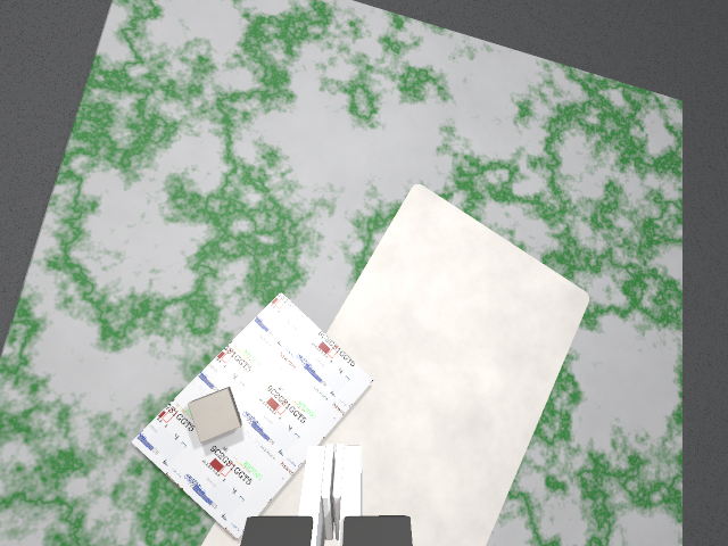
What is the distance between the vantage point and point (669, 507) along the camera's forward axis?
0.491 metres

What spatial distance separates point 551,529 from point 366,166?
0.402 m

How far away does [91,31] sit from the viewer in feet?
4.443

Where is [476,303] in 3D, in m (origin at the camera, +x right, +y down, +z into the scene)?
(0.115, 0.031, 0.484)

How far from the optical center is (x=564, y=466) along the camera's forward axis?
0.474 meters

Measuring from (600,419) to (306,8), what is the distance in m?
0.533

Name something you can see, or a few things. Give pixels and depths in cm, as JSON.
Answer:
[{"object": "book", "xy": [274, 410], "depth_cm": 40.8}, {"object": "block", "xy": [215, 414], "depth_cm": 36.8}]

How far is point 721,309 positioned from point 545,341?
5.218ft

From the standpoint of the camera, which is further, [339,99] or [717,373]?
[717,373]

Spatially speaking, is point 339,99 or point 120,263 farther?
point 339,99

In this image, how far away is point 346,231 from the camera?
468mm

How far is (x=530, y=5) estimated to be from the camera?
1.729 metres

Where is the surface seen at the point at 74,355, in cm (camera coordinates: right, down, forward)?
(-24.3, 6.9, 39.6)

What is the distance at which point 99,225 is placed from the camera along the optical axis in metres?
0.419

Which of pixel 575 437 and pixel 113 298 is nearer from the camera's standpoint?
pixel 113 298

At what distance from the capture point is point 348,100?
495 mm

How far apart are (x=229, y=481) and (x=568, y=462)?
0.329m

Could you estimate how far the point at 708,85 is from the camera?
1851 millimetres
